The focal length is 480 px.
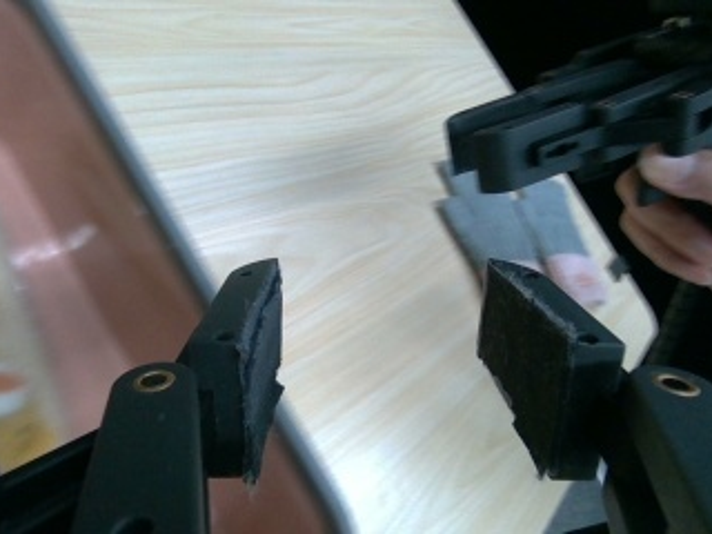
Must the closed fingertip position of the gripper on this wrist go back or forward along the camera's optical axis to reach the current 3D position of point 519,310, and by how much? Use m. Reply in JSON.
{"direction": "back", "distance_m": 0.028}

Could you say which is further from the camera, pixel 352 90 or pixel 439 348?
pixel 352 90

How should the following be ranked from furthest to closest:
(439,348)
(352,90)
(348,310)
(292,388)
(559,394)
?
(352,90) > (439,348) > (348,310) > (292,388) > (559,394)

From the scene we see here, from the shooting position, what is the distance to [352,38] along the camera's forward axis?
433 millimetres

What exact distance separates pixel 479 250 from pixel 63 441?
316 mm

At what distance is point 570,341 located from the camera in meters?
0.071

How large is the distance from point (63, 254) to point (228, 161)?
0.380ft

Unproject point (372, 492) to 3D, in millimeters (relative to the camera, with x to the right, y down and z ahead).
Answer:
(9, 125, 266)

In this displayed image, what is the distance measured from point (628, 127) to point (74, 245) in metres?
0.228

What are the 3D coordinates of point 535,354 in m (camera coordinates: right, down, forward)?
(0.029, 0.014, 0.080)

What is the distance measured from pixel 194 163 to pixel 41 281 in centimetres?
11.1

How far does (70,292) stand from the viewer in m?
0.212

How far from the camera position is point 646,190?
210 mm

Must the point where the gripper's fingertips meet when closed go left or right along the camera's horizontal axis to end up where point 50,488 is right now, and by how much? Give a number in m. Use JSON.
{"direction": "left", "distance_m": 0.044}

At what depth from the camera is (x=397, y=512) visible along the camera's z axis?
0.270 metres

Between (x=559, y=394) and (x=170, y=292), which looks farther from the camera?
(x=170, y=292)

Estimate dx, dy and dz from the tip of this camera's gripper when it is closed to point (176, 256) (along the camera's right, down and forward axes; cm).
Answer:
(-6.6, -1.1, 4.7)

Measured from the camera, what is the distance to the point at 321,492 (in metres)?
0.155

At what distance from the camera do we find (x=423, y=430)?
0.305m

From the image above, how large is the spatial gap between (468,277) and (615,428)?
0.329m

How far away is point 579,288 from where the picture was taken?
1.505 ft

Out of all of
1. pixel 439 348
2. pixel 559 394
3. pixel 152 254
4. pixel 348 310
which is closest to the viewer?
pixel 559 394

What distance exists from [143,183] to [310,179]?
182 mm

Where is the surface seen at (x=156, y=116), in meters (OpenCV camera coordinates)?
(-0.118, -0.089, 0.280)

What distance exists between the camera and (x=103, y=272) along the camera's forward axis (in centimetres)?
20.1

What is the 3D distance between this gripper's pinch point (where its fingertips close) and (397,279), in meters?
0.232

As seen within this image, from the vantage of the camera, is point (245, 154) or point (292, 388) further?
point (245, 154)
